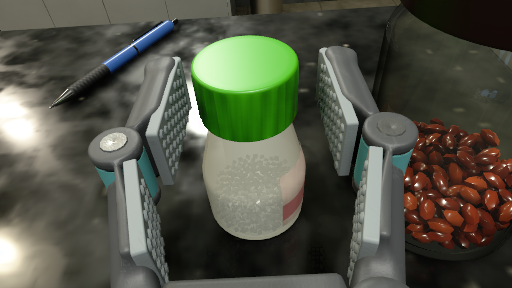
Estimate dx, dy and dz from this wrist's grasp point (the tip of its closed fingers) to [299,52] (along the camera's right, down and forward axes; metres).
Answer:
(0.036, -0.056, 0.154)

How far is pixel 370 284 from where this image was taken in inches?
2.72

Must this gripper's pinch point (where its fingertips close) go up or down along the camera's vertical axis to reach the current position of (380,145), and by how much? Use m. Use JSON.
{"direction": "down", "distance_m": 0.018}

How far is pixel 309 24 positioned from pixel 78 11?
258.6 centimetres

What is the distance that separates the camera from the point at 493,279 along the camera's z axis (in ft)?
0.49

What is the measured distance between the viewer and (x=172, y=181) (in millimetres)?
120

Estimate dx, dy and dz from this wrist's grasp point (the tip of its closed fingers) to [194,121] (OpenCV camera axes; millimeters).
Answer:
(-39, 3, 99)

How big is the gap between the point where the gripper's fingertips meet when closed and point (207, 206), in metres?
0.07

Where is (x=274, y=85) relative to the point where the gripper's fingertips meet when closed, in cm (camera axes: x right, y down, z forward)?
(0.7, -0.1, -2.0)

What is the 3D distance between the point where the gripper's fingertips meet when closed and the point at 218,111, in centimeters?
1.9

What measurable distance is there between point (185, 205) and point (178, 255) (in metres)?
0.03

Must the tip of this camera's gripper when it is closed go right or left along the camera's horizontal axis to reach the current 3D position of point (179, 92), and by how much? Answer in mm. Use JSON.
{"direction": "left", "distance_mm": 27}

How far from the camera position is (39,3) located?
7.865 feet

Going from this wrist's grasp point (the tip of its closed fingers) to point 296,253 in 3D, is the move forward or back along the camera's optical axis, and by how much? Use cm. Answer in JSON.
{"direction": "forward", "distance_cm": 2.8}

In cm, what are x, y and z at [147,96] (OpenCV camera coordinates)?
(-3.6, -1.6, 11.8)

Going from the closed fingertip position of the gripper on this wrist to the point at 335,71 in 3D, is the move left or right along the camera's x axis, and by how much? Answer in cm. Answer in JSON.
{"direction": "right", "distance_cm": 2.9}

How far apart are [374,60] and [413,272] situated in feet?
0.56

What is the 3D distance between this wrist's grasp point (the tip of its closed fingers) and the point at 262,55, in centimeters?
1.6

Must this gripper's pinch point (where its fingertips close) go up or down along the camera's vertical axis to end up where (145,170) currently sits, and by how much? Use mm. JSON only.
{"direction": "down", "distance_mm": 25}

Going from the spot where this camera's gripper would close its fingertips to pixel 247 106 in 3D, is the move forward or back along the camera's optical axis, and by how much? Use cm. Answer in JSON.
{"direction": "back", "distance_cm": 1.9}
